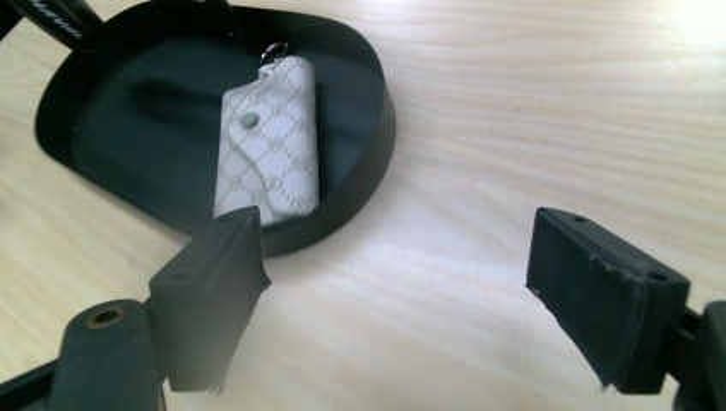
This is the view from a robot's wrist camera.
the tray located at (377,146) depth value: 18.7cm.
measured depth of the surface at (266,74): 22.4cm.
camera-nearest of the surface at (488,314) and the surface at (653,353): The surface at (653,353).
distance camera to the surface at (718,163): 15.8cm.
